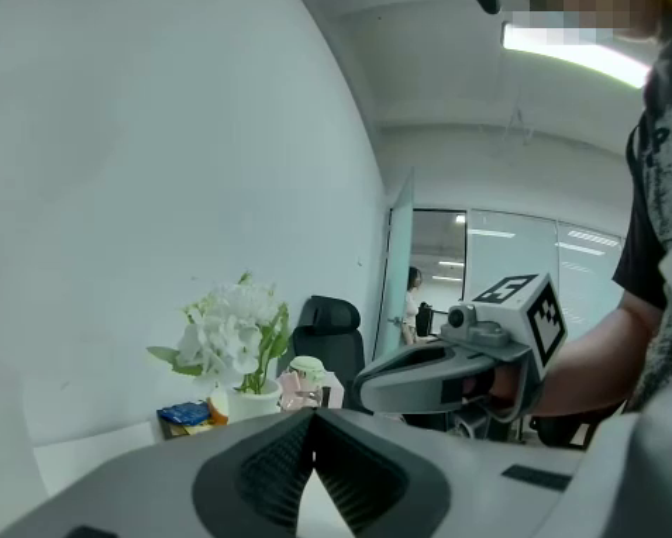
Input: The spot at [382, 211] — depth? Use a full sentence.
Output: The camera sees the spot at [382, 211] at a depth of 88.7 inches.
Input: quick check: the spot at [333, 203] or the spot at [386, 480] closer to cam? Use a full sentence.
Output: Weighing the spot at [333, 203] against the spot at [386, 480] for camera distance, the nearer is the spot at [386, 480].
Input: How far is the spot at [467, 351] to the spot at [202, 219]? Use a full sentence.
Output: A straight line from the spot at [467, 351] to the spot at [202, 219] would be 22.5 inches long.
Input: Ranking the spot at [202, 219] and the spot at [379, 338] by distance from the camera, which comes out farther? Use a full sentence.
Output: Of the spot at [202, 219] and the spot at [379, 338], the one farther from the camera is the spot at [379, 338].
Input: Say the depth of the spot at [467, 351]. Use a full sentence.
Output: The spot at [467, 351] appears at a camera distance of 6.7 inches.
